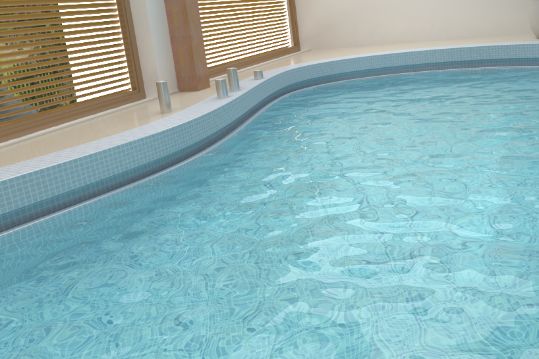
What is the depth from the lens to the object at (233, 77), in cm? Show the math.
Edges: (231, 67), (234, 91)
Physical span across the line of sight ≈ 26.8 cm
Span in the image = √((234 - 231)² + (91 - 67)²) = 24 px
Focal length ≈ 580 px
Distance from the camera = focal length × physical span / span in the image = 580 × 26.8 / 24 = 647.7 cm
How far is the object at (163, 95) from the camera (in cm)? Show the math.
Edges: (161, 80), (166, 113)
Physical span across the line of sight ≈ 33.3 cm
Span in the image = √((166 - 161)² + (113 - 80)²) = 33 px
Distance from the camera = focal length × physical span / span in the image = 580 × 33.3 / 33 = 585.3 cm
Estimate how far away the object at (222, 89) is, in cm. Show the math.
Edges: (220, 78), (223, 98)
Physical span across the line of sight ≈ 20.7 cm
Span in the image = √((223 - 220)² + (98 - 78)²) = 20 px
Distance from the camera = focal length × physical span / span in the image = 580 × 20.7 / 20 = 600.3 cm
